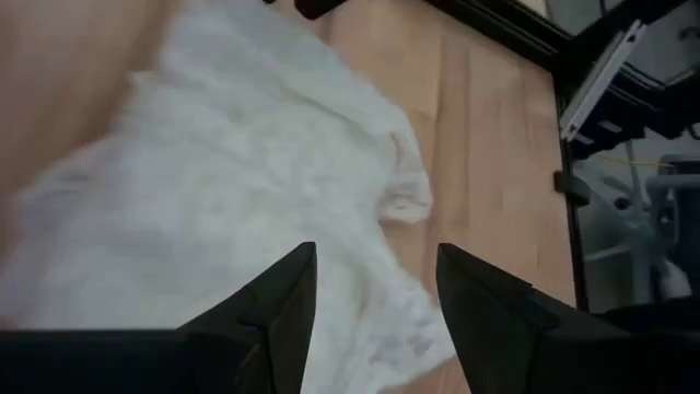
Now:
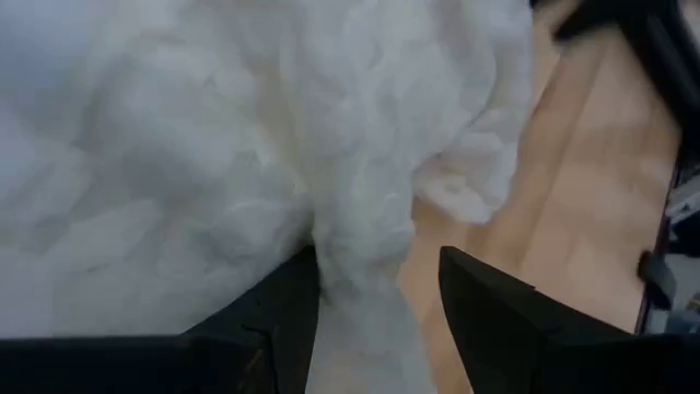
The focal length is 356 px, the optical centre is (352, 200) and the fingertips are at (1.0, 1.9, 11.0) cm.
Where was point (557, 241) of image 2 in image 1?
[487, 196]
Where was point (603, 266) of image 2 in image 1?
[528, 197]
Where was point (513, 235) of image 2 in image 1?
[455, 208]
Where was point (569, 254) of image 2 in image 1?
[500, 201]
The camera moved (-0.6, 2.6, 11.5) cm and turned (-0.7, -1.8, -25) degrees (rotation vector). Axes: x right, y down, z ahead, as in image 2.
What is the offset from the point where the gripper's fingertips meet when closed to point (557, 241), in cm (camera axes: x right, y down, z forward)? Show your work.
Match in image 1: (487, 196)
Lens distortion: small
Corrected for the turn = (487, 196) rotated by (0.7, 1.8, 25) degrees = (489, 252)
Disparity in x = 489 - 557 = -68 px
Pixels from centre = 489 - 352 = 137 px
Depth = (focal length × move right - pixels from centre × move ahead) / disparity = (356 × (-0.6) - 137 × 11.5) / (-68) = (-213.6 - 1575.5) / (-68) = -1789.1 / (-68) = 26.3 cm
Right of the camera ≈ 15.3 cm
Down from the camera ≈ 3.1 cm
From the fingertips = (right, down, depth) - fingertips = (15.3, 3.1, 26.3) - (1.0, 1.9, 11.0) = (14.3, 1.2, 15.3) cm
Between the fingers? no
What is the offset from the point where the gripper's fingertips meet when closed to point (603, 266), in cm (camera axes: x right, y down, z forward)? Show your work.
Match in image 1: (528, 197)
Lens distortion: small
Corrected for the turn = (528, 197) rotated by (0.7, 1.8, 25) degrees = (527, 271)
Disparity in x = 527 - 603 = -76 px
Pixels from centre = 527 - 352 = 175 px
Depth = (focal length × move right - pixels from centre × move ahead) / disparity = (356 × (-0.6) - 175 × 11.5) / (-76) = (-213.6 - 2012.5) / (-76) = -2226.1 / (-76) = 29.3 cm
Right of the camera ≈ 20.9 cm
Down from the camera ≈ 5.5 cm
From the fingertips = (right, down, depth) - fingertips = (20.9, 5.5, 29.3) - (1.0, 1.9, 11.0) = (19.9, 3.6, 18.3) cm
Between the fingers? no
